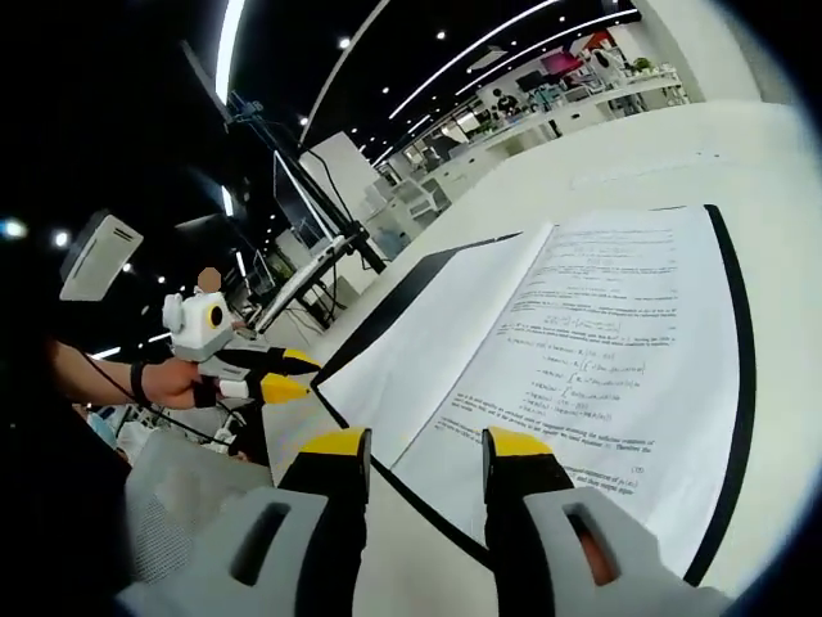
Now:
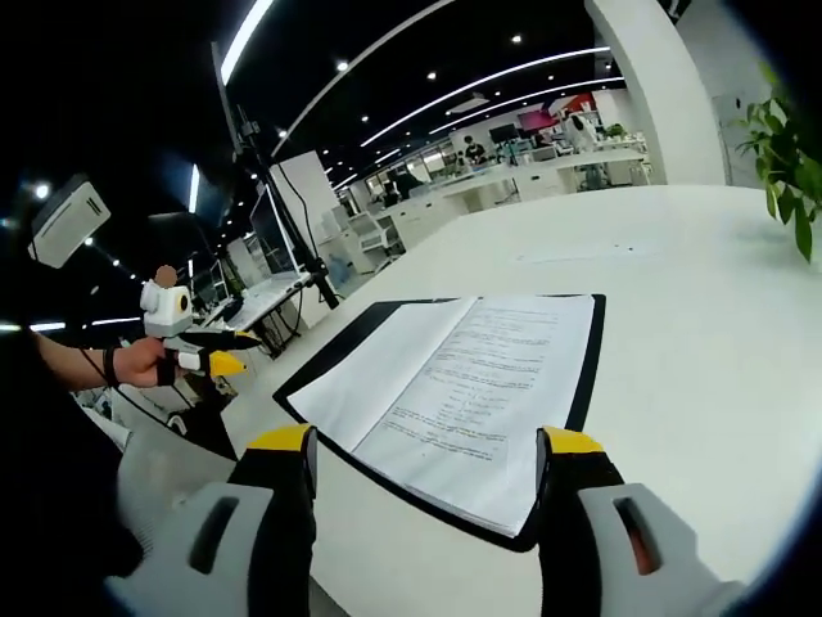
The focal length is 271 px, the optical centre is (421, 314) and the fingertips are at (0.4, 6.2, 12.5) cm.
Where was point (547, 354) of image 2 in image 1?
[680, 286]
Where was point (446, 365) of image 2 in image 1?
[530, 319]
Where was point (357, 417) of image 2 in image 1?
[401, 410]
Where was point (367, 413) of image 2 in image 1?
[416, 404]
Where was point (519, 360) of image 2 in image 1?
[642, 299]
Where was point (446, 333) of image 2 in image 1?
[521, 274]
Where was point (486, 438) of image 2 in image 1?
[617, 447]
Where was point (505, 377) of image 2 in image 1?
[628, 328]
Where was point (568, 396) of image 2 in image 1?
[731, 355]
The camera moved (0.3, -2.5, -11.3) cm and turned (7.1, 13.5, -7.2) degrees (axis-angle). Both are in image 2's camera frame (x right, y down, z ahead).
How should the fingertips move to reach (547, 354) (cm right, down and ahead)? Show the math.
In image 1: (680, 286)
Lens distortion: too large to triangulate
Depth ≈ 26.5 cm
Right of the camera ≈ 13.4 cm
Down from the camera ≈ 4.2 cm
From the fingertips = (right, down, depth) − fingertips = (13.4, 4.2, 26.5) − (0.4, 6.2, 12.5) = (13.0, -2.0, 14.0) cm
If I closed now, would that point be between the fingertips? no
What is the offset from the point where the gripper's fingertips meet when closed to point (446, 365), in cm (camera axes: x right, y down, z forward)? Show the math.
In image 1: (530, 319)
Lens distortion: too large to triangulate
Depth ≈ 31.9 cm
Right of the camera = (x − centre x) × depth / focal length = (446 − 421) × 31.9 / 271 = 2.9 cm
Down from the camera = (y − centre y) × depth / focal length = (365 − 314) × 31.9 / 271 = 6.0 cm
From the fingertips = (right, down, depth) − fingertips = (2.9, 6.0, 31.9) − (0.4, 6.2, 12.5) = (2.5, -0.2, 19.4) cm
If I closed now, would that point be between the fingertips? no
